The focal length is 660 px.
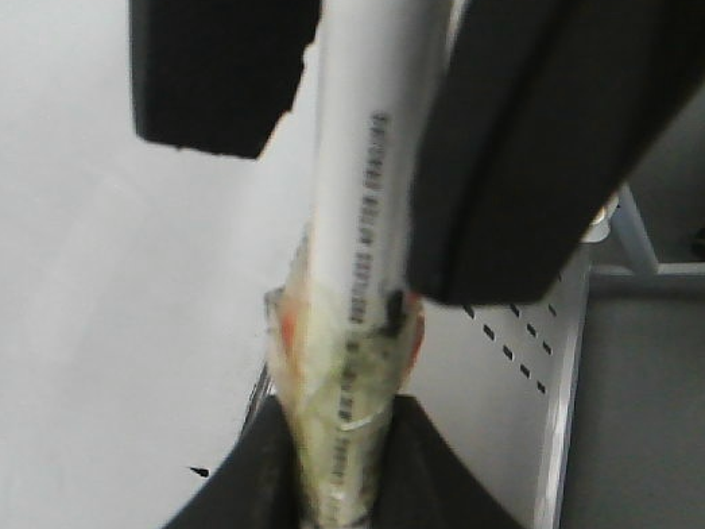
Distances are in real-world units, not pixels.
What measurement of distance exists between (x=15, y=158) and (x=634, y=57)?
201 mm

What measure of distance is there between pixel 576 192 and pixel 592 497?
102.2 centimetres

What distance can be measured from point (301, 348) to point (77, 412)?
0.536 feet

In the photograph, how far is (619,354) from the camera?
3.498 ft

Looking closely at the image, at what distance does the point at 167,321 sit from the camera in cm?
26.0

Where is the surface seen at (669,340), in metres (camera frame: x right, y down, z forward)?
(0.486, 0.117, 1.039)

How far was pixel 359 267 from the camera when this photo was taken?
8.5 centimetres

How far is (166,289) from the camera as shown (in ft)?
0.850

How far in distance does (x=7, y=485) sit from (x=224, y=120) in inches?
6.59

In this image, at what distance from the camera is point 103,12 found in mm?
237

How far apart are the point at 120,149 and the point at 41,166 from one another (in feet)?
0.105

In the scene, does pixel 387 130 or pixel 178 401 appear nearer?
pixel 387 130

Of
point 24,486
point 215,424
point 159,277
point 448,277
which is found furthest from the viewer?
point 215,424

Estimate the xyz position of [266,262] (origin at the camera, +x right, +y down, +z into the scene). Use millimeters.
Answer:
(-40, -1, 307)

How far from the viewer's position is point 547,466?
64.4 centimetres

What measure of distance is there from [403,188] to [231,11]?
3.5cm

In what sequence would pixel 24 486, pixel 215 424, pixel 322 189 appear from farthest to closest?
pixel 215 424
pixel 24 486
pixel 322 189

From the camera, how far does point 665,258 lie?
1126 mm

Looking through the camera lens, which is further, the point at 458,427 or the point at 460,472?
the point at 458,427

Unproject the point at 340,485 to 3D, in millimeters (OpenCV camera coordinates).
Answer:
(-2, 34, 103)

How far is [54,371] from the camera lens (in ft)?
0.726

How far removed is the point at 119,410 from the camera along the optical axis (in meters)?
0.241
